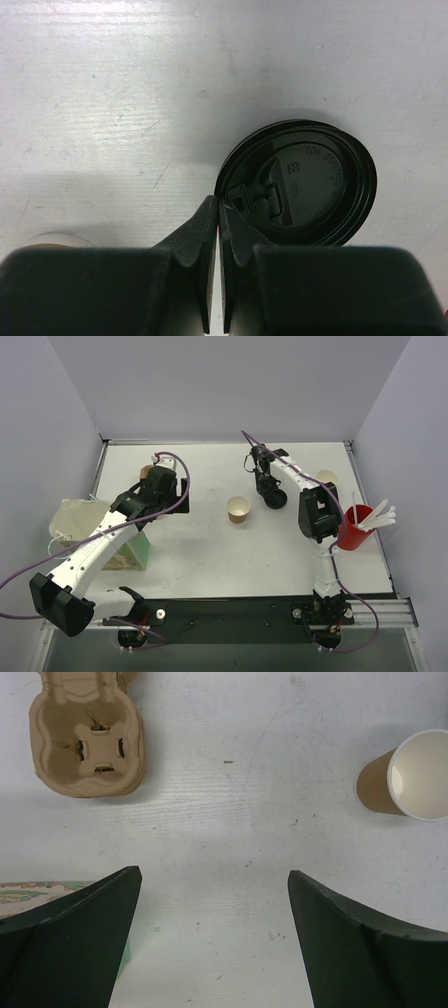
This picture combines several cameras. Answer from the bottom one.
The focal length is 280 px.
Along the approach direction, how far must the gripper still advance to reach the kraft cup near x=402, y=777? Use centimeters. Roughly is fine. 21
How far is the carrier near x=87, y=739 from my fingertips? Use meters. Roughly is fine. 0.25
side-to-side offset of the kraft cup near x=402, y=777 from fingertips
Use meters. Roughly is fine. right 0.23
